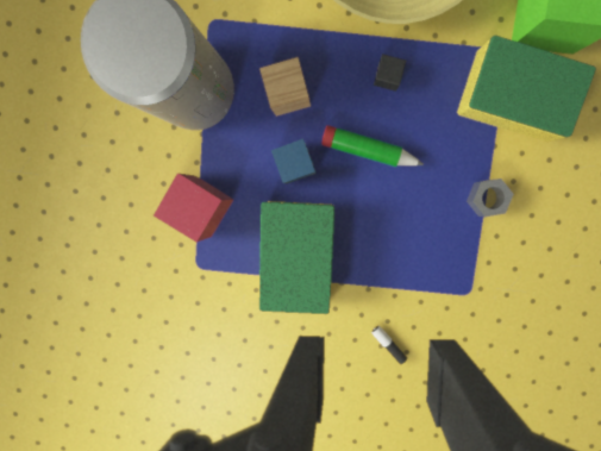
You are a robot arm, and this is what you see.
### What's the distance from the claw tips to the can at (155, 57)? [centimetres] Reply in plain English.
Distance is 23.8 centimeters.

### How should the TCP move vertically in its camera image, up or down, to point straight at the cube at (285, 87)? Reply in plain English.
Shift up.

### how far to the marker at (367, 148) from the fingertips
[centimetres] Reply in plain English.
About 25.4 centimeters from the marker at (367, 148).

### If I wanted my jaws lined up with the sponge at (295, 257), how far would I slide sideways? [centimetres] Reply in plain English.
Around 5.5 centimeters left.

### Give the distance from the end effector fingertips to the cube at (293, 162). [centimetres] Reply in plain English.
I'd put it at 24.3 centimeters.

